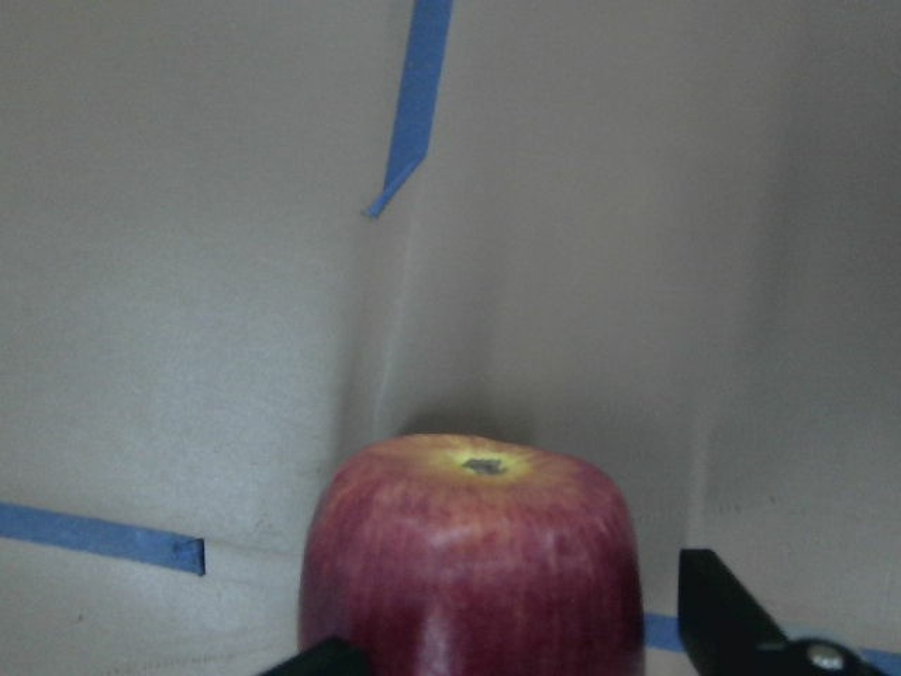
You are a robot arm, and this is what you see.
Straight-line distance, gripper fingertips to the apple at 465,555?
That's about 0.034 m.

